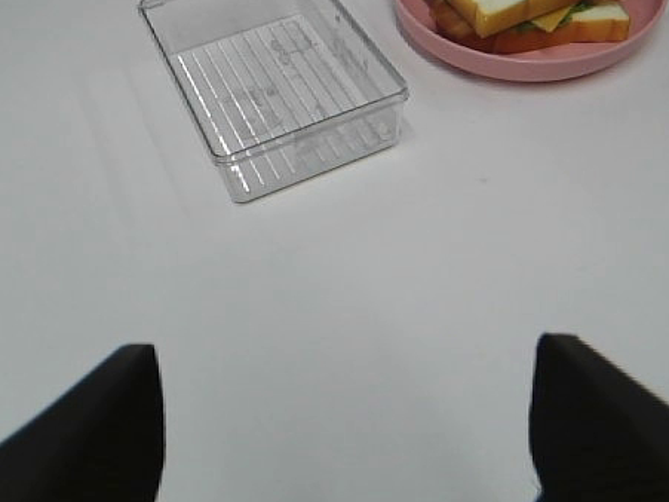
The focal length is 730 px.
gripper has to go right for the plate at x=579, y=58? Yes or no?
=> yes
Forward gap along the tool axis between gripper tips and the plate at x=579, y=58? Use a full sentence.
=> Along the gripper's pointing direction, the plate at x=579, y=58 lies ahead of the fingertips by 40.4 centimetres.
